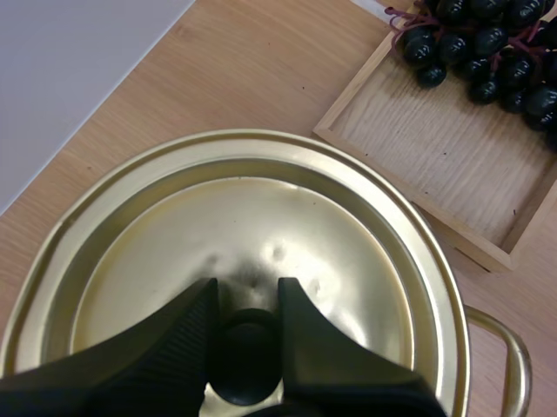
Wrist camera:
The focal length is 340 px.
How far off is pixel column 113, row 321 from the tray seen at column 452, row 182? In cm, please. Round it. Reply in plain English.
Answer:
Taking depth into account, the tray seen at column 452, row 182 and pixel column 113, row 321 are 23 centimetres apart.
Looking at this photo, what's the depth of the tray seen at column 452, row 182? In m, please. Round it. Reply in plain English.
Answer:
From the viewpoint of this photo, the tray seen at column 452, row 182 is 0.24 metres away.
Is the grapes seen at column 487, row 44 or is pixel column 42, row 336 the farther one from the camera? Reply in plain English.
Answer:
Comparing the grapes seen at column 487, row 44 with pixel column 42, row 336, the object at greater depth is the grapes seen at column 487, row 44.
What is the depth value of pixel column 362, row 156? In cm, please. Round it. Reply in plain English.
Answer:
The camera is separated from pixel column 362, row 156 by 23 centimetres.
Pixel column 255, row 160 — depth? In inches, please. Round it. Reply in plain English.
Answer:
Pixel column 255, row 160 appears at a camera distance of 5 inches.
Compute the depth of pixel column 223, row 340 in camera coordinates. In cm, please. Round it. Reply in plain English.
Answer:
Looking through the camera, pixel column 223, row 340 is about 11 centimetres away.
